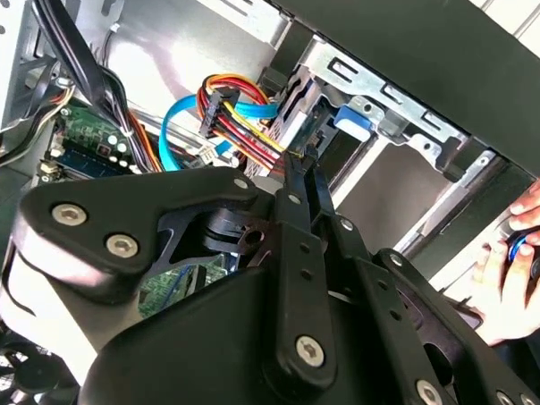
Q1. Pick the nearer of the spot at pixel (x=311, y=215) and the spot at pixel (x=446, y=307). Answer in a sentence.
A1. That would be the spot at pixel (x=446, y=307).

Q2. How much distance separates the camera from the spot at pixel (x=310, y=265) (cm)? Answer in a sentence.
A2. That's 8.7 cm.

Q3. What is the distance between the camera and the spot at pixel (x=226, y=199) (cm)? Tell me briefly.
A3. Depth: 10.2 cm.

Q4. How far back is the spot at pixel (x=338, y=193) relative to the spot at pixel (x=130, y=229), as seen by the camera (cm)? Tell me briefly.
A4. by 10.8 cm

Q5. what is distance of the spot at pixel (x=516, y=316) to the camera
(in cm) Tell me briefly.
A5. Close to 38.6 cm.

